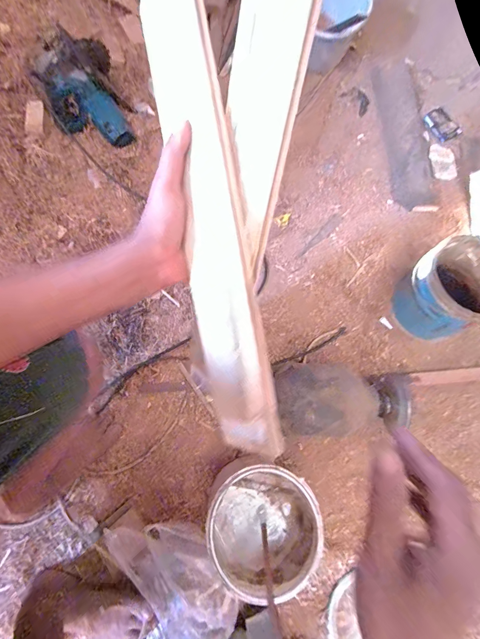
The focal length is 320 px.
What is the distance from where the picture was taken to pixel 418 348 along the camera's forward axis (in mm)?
788

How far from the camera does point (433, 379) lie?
76.1cm

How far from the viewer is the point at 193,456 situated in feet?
2.223

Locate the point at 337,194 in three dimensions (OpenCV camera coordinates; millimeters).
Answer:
(290, -371, 942)

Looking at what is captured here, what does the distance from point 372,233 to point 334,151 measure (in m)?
0.320

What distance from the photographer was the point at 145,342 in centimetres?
76.3

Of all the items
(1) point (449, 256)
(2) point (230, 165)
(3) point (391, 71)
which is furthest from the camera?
(3) point (391, 71)

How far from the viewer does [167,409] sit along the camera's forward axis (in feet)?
2.358

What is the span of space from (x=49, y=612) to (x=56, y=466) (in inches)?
9.29

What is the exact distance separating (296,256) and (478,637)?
88.8 cm

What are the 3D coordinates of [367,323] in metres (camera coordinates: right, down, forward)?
(0.322, 0.009, 0.802)

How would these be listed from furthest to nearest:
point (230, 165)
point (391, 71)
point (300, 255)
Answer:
point (391, 71) > point (300, 255) > point (230, 165)

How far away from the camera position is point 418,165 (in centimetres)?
98.7

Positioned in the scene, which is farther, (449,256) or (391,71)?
(391,71)

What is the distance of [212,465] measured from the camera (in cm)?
67.8

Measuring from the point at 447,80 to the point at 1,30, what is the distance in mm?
1449

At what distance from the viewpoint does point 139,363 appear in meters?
0.747

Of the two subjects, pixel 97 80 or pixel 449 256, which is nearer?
pixel 449 256

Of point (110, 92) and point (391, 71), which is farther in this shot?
point (391, 71)

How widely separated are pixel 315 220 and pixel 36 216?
775 millimetres

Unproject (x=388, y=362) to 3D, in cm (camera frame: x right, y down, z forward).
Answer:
(36.2, 10.5, 77.3)

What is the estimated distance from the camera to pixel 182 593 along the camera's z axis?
58.8 centimetres

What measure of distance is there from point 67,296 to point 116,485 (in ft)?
1.751
